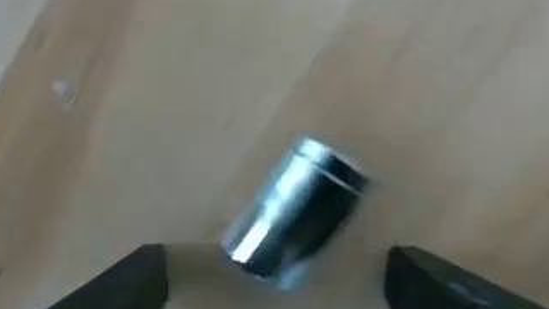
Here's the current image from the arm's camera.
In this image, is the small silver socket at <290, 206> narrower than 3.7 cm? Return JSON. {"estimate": true}
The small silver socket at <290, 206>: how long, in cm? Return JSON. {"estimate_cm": 2.7}
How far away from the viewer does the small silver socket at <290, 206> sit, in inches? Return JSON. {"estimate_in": 3.9}
